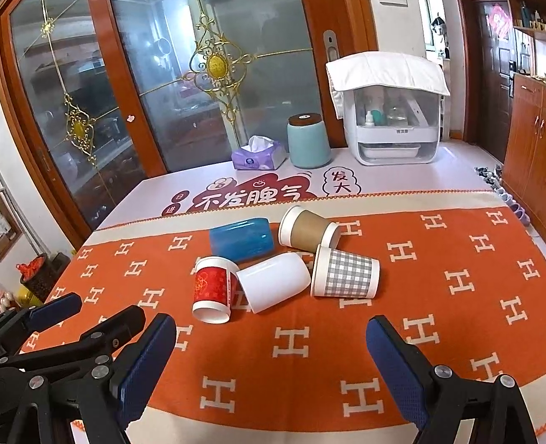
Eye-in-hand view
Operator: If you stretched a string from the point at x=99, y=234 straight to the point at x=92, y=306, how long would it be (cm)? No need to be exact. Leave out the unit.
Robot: 32
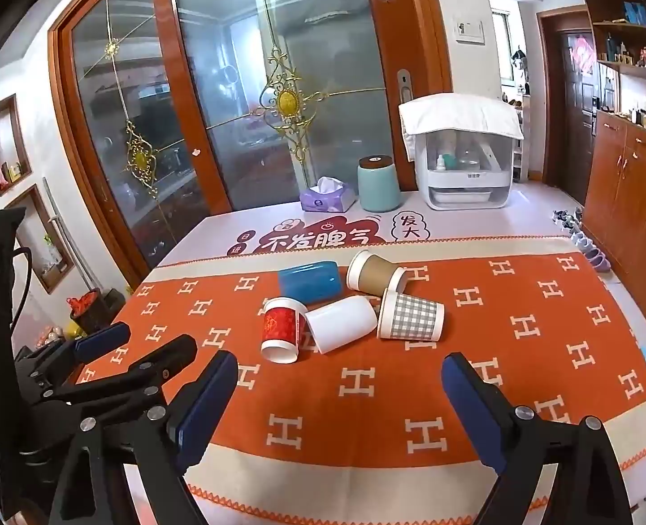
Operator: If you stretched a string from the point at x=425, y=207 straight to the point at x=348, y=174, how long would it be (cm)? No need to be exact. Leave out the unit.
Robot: 30
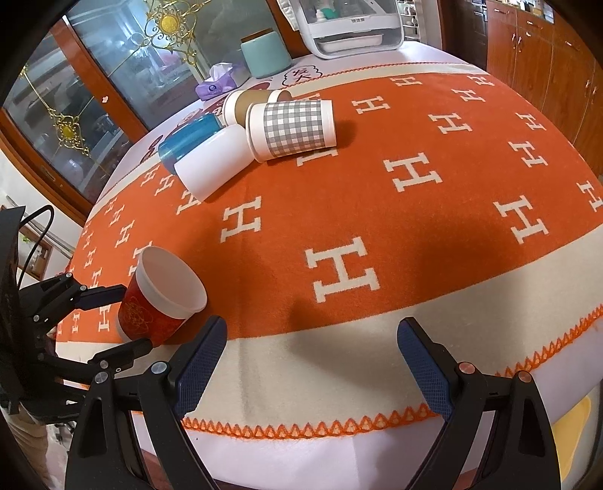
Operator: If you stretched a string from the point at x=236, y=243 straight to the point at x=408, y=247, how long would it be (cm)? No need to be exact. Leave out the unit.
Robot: 15
